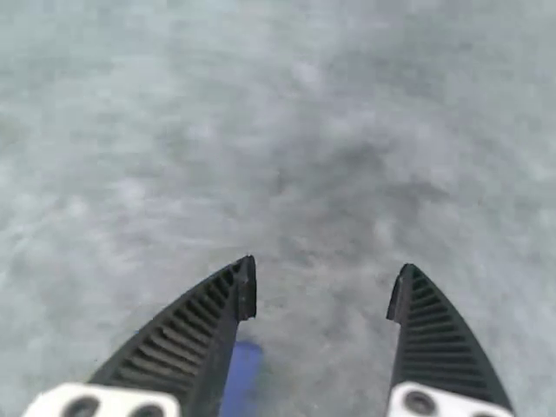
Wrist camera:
**Question:** In this image, is the spot at (33,267) over 9 centimetres away from the camera?
**Answer:** Yes

**Question:** Does the spot at (49,191) appear closer to the camera than the spot at (408,343) in this picture?
**Answer:** No

**Question:** Depth comparison between the spot at (296,208) and the spot at (203,346): which is farther?
**Answer:** spot at (296,208)

**Question:** How far into the scene is the spot at (326,390), counting from the camera, in centimetres? Roughly is fine.
**Answer:** 17

**Question:** What depth does the camera see the spot at (287,171) at, in centimetres? Roughly is fine.
**Answer:** 17

**Question:** In three-dimensional space, how far apart are the spot at (408,343) and the spot at (203,346), in centimetres? Roughly is fine.
**Answer:** 5

